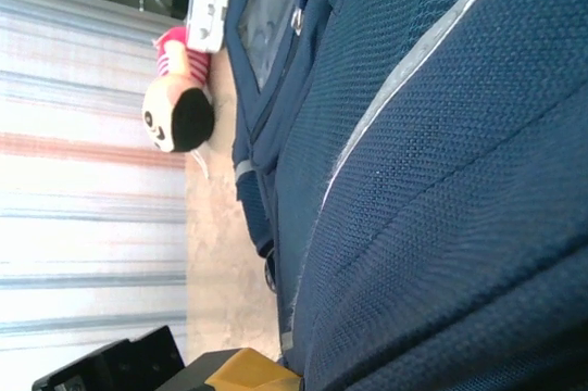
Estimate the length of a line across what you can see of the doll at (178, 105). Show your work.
Physical span ~ 16.9 cm
Edges: (178, 27), (178, 151)
Span in pixels = 151 - 27 = 124 px
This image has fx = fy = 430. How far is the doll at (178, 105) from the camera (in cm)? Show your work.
Depth = focal length * physical span / span in pixels = 430 * 16.9 / 124 = 58.6 cm
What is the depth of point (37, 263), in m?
0.689
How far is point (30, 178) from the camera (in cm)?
69.3
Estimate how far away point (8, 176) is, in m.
0.678
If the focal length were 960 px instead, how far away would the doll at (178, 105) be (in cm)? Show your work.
Depth = focal length * physical span / span in pixels = 960 * 16.9 / 124 = 130.8 cm
